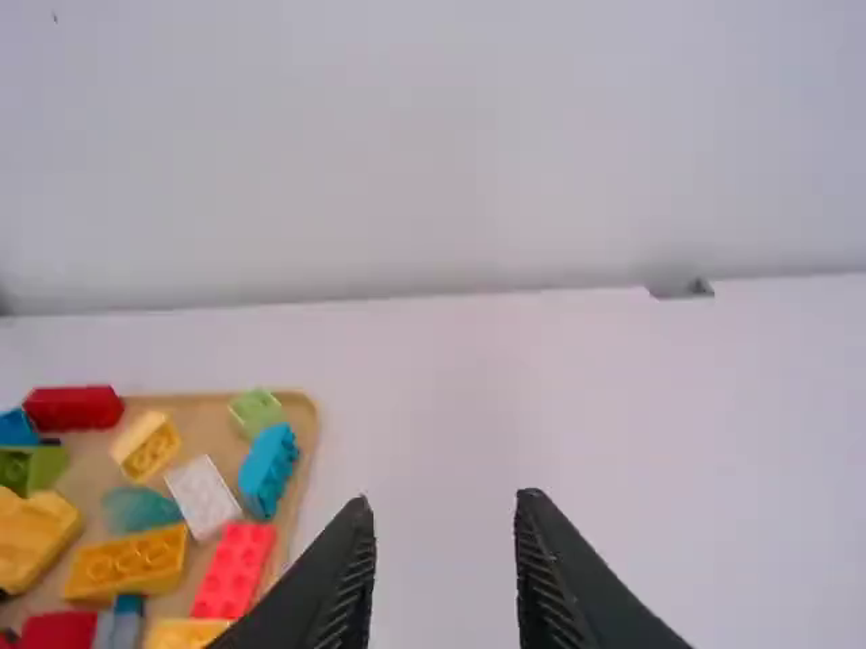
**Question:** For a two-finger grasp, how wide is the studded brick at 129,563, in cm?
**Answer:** roughly 3.3 cm

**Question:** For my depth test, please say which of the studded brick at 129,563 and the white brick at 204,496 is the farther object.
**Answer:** the white brick

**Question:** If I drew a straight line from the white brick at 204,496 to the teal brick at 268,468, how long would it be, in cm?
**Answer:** roughly 5.0 cm

